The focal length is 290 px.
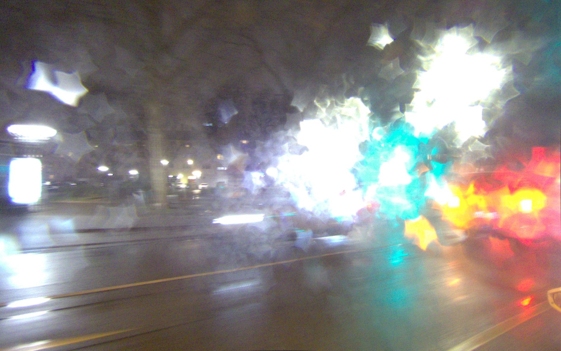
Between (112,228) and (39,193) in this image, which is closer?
(112,228)

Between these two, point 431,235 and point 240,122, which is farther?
point 240,122

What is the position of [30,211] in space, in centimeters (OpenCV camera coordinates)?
(-1005, 129, 1147)

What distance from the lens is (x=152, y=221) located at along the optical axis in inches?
406

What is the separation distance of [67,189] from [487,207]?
2260 centimetres

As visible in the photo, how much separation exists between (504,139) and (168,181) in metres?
68.4

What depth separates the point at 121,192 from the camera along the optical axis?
2197 centimetres

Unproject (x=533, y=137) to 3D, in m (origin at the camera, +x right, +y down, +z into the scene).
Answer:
(47.86, -7.47, 54.98)

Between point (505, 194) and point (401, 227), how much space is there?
10.7 feet

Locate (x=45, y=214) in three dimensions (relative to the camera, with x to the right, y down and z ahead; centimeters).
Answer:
(-915, 138, 1108)

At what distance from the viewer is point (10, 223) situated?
9506 millimetres

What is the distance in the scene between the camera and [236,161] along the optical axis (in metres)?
16.1

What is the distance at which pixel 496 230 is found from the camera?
21.2 ft

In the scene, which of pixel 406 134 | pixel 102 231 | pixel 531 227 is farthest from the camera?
pixel 406 134

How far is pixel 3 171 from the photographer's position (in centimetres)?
1030

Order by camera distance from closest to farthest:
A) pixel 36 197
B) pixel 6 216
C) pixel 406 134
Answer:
1. pixel 6 216
2. pixel 36 197
3. pixel 406 134

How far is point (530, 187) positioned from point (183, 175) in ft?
258

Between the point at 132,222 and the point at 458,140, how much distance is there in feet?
261

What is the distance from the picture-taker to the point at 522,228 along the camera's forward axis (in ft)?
21.8

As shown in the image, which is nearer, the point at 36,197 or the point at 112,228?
the point at 112,228

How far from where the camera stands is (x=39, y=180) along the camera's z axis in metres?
13.2

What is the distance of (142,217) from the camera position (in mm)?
11004

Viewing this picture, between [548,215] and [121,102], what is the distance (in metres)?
20.4
